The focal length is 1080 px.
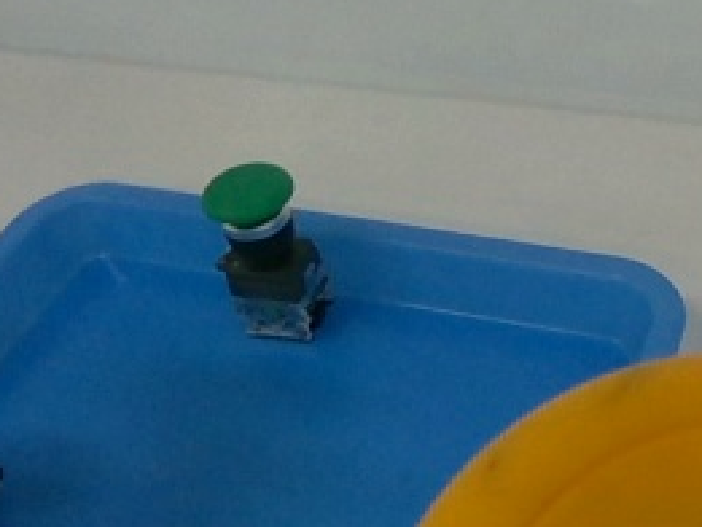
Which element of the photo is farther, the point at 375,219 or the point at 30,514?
the point at 375,219

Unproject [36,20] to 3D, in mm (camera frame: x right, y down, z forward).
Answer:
(-204, -161, 782)

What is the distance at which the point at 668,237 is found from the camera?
1.666 feet

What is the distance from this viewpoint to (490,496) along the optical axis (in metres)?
0.069

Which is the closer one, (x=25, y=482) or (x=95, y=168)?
(x=25, y=482)

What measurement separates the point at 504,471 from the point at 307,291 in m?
0.411

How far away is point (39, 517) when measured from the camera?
45.0 cm

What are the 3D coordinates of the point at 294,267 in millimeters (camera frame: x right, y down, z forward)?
(-22, 2, 474)

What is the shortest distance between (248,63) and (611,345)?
353 millimetres

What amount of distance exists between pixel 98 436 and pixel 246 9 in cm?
32.6

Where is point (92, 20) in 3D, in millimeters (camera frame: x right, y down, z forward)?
(-164, -158, 760)

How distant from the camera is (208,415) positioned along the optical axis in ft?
1.552

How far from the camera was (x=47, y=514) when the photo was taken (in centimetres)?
45.1

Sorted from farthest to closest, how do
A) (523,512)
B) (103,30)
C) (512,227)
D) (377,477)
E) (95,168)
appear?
(103,30)
(95,168)
(512,227)
(377,477)
(523,512)

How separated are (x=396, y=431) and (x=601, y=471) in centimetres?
38.0

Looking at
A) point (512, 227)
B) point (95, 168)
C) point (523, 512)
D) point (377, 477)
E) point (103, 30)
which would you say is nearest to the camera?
point (523, 512)

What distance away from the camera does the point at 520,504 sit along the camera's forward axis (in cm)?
6.8

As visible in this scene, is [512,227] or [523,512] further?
[512,227]

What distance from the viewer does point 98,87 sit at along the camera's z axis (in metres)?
0.714

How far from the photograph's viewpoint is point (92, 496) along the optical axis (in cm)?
45.3

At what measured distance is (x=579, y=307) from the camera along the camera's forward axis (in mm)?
458

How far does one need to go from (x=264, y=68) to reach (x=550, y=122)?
7.92 inches

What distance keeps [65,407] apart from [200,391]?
2.33 inches
